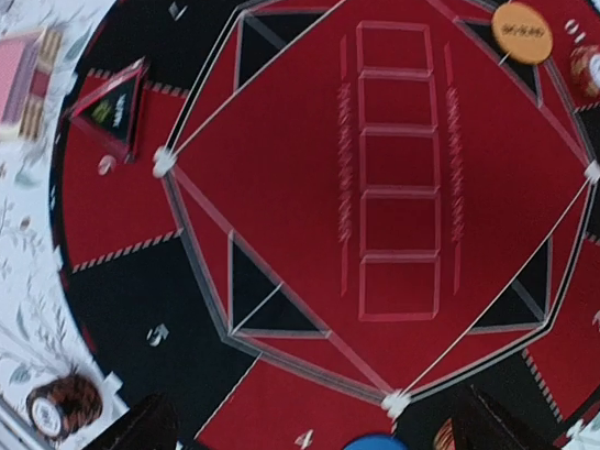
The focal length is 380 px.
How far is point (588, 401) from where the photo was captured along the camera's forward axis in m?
0.199

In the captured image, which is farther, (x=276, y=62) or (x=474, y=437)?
(x=276, y=62)

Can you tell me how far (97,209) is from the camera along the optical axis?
0.224 metres

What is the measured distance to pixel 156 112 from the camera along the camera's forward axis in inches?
8.79

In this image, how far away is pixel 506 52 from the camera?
0.687 ft

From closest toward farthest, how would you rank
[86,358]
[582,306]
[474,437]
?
[474,437]
[582,306]
[86,358]

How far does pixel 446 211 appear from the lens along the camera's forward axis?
0.210 m

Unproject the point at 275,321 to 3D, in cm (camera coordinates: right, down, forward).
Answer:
(-1.5, 5.6, 21.4)

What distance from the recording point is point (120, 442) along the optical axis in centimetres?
6.6

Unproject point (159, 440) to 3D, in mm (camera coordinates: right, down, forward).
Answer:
(-38, 57, 84)

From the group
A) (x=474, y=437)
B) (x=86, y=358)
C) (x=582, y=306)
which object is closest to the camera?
(x=474, y=437)

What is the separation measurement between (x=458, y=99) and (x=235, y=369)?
8.50 inches

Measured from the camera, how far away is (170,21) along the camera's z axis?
225mm

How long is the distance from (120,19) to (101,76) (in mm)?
48

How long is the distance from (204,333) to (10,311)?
172 millimetres

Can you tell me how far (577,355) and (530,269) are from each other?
0.262 feet

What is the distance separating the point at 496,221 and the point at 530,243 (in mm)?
29

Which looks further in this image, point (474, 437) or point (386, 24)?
point (386, 24)

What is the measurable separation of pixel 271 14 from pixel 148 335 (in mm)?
222

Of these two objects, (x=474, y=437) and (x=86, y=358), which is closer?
(x=474, y=437)

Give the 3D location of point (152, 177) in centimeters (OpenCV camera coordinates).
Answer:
(-9.3, -2.9, 22.2)

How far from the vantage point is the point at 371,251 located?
212mm

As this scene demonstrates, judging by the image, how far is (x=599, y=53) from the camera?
18.8 centimetres
